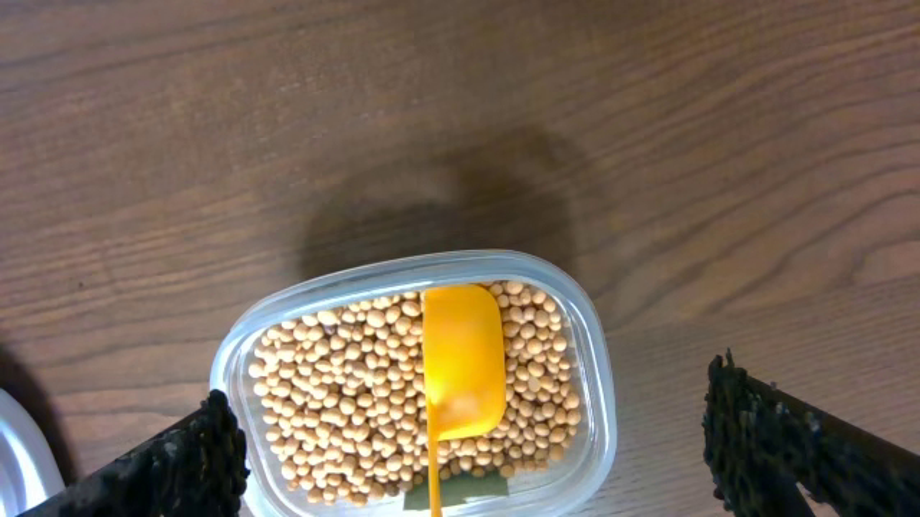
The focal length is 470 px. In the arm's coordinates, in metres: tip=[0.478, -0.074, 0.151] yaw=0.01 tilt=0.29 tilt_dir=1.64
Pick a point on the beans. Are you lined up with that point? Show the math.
Beans: pixel (345, 402)
Spot straight below the gripper: (461, 309)
Gap right in the picture ≈ -0.050 m
Gap up in the picture ≈ -0.045 m
Picture right, in the arm's axes = (cos(yaw), sin(yaw)) = (cos(0.01), sin(0.01)) = (1.000, 0.010)
Picture up, in the arm's axes = (-sin(yaw), cos(yaw)) = (-0.010, 1.000)
Move = gap right × picture right + gap up × picture up = -0.050 × (1.000, 0.010) + (-0.045) × (-0.010, 1.000) = (-0.050, -0.045) m
Goal = tip + move = (0.478, -0.074) + (-0.050, -0.045) = (0.428, -0.119) m
Distance to move = √((-0.050)² + (-0.045)²) = 0.067 m
Lined up (within 0.02 m)? 0.067 ≥ 0.02, so no
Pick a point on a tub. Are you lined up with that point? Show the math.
Tub: pixel (590, 358)
Spot straight below the gripper: (461, 309)
Gap right in the picture ≈ 0.052 m
Gap up in the picture ≈ -0.019 m
Picture right, in the arm's axes = (cos(yaw), sin(yaw)) = (cos(0.01), sin(0.01)) = (1.000, 0.010)
Picture up, in the arm's axes = (-sin(yaw), cos(yaw)) = (-0.010, 1.000)
Move = gap right × picture right + gap up × picture up = 0.052 × (1.000, 0.010) + (-0.019) × (-0.010, 1.000) = (0.052, -0.018) m
Goal = tip + move = (0.478, -0.074) + (0.052, -0.018) = (0.530, -0.092) m
Distance to move = √(0.052² + (-0.018)²) = 0.055 m
Lined up (within 0.02 m)? 0.055 ≥ 0.02, so no
